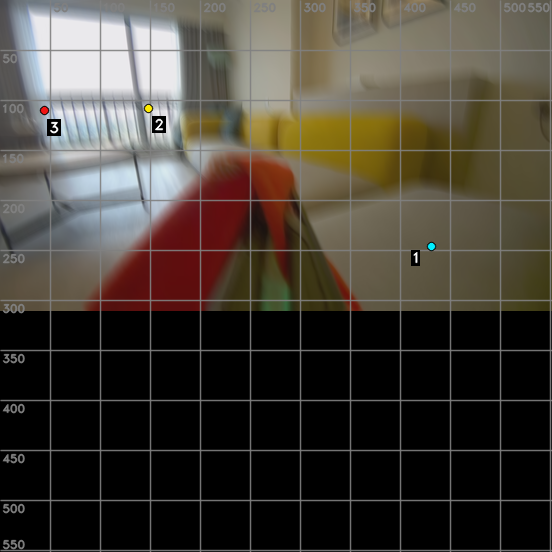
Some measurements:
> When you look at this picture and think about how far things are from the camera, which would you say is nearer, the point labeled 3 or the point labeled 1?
the point labeled 1
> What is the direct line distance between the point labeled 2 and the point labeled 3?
approximately 120.8 cm
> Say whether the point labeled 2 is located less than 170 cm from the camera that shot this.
no
